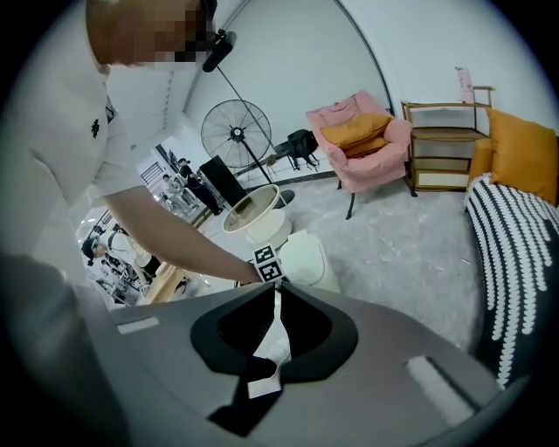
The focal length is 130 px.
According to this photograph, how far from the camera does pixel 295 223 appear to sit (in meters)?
1.357

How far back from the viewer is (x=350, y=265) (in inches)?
30.40

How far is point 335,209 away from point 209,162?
200.8cm

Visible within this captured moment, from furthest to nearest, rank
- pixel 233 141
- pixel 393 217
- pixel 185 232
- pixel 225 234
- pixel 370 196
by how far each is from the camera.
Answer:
pixel 225 234 → pixel 233 141 → pixel 370 196 → pixel 393 217 → pixel 185 232

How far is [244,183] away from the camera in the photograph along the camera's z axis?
2.875 m

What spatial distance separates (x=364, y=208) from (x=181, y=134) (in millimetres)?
4335

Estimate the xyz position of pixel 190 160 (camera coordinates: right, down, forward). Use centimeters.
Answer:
(-274.3, -185.7, 343.2)

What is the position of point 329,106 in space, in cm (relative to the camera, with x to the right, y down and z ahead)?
(46.6, -106.7, 96.3)

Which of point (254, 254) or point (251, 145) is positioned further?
point (251, 145)

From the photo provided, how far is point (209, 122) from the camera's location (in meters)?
1.111

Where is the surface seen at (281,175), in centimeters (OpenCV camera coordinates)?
(3.2, -73.6, 208.3)

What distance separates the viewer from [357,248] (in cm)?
82.5

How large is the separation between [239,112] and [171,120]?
3061 millimetres

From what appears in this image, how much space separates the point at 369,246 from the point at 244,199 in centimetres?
124.5

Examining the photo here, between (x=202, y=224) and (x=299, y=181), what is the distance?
278.9 cm

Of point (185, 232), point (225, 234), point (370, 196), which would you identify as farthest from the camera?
point (225, 234)

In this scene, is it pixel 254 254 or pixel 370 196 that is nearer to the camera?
pixel 254 254

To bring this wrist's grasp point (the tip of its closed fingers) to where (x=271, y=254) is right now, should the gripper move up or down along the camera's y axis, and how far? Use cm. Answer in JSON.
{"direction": "down", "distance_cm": 4.0}

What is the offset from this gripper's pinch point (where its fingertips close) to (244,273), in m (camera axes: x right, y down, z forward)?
(-0.091, 0.095, 0.238)

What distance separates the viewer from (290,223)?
4.153 ft

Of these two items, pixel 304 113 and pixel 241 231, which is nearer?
pixel 241 231

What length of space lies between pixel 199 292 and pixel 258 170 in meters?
2.208

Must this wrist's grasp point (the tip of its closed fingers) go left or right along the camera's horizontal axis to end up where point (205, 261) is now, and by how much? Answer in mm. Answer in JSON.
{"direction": "left", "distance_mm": 159}

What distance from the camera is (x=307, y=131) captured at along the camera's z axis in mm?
1442

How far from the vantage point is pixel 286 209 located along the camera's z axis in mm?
1637

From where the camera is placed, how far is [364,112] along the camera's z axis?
0.839 metres

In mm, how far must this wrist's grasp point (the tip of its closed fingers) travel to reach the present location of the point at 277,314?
880
